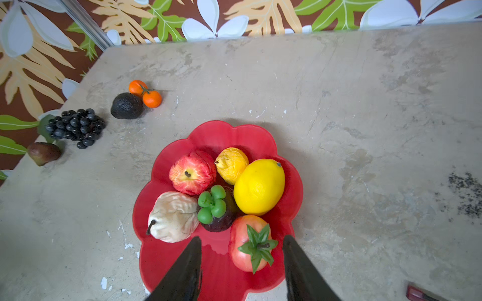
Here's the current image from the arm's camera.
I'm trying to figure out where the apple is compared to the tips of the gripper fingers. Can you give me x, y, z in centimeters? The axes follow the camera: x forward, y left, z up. (15.6, 7.0, 1.8)
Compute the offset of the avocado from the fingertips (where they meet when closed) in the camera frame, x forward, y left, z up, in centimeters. (29.5, 26.3, 14.6)
